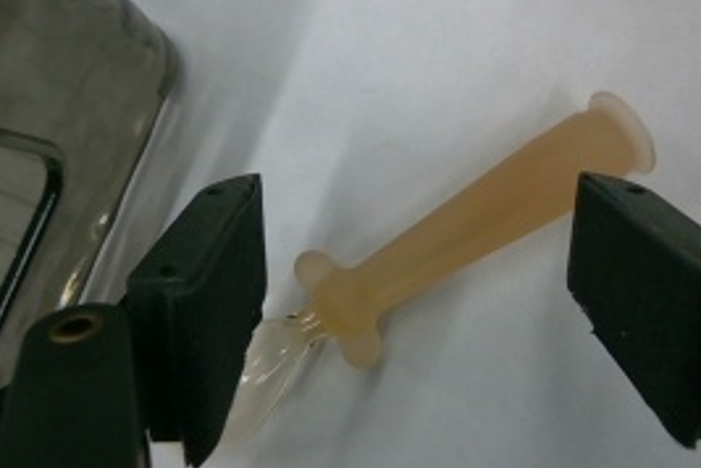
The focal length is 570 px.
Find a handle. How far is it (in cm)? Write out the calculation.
Location: (521, 195)
Edge pixels: (322, 320), (627, 105)
Apparent size = sqrt((627 - 322)^2 + (320 - 105)^2) = 373 px
Real size ≈ 8.7 cm
Depth = focal length * real size / apparent size = 570 * 8.7 / 373 = 13.3 cm
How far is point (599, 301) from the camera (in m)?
0.090
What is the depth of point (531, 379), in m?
0.131
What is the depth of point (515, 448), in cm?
12.9
